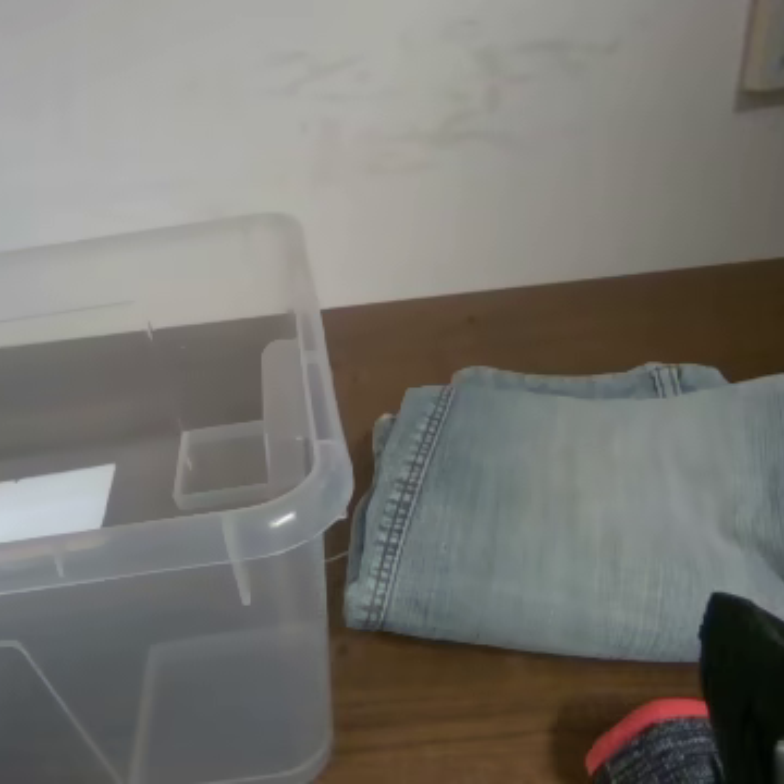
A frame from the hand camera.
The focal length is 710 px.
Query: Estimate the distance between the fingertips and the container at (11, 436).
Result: about 0.420 meters
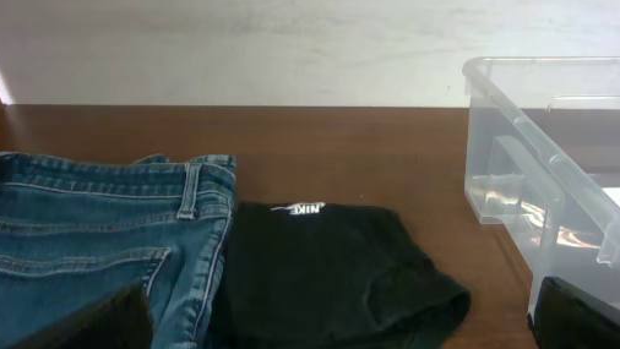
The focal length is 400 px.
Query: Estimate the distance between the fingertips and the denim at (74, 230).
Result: about 0.308 meters
